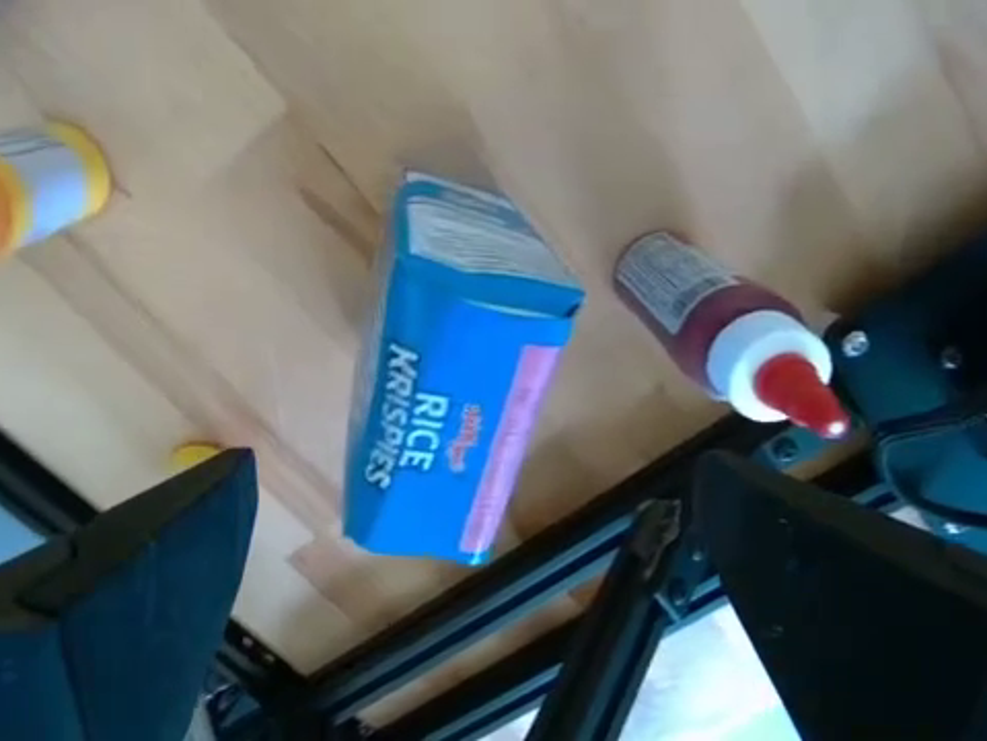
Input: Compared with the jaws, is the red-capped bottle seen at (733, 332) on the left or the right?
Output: The red-capped bottle seen at (733, 332) is positioned to the gripper's right.
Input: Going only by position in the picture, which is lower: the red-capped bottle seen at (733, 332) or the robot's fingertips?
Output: In the picture, the robot's fingertips appear lower than the red-capped bottle seen at (733, 332).
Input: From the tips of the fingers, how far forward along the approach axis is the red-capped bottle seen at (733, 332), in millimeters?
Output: The remaining forward travel before the fingers are even with the red-capped bottle seen at (733, 332) is 77 mm.
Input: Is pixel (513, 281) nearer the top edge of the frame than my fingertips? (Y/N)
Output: Y.
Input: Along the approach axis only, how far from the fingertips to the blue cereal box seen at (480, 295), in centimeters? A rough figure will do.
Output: The axial distance from the jaws to the blue cereal box seen at (480, 295) is 3 cm.
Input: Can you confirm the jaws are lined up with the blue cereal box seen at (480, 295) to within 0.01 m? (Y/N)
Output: N
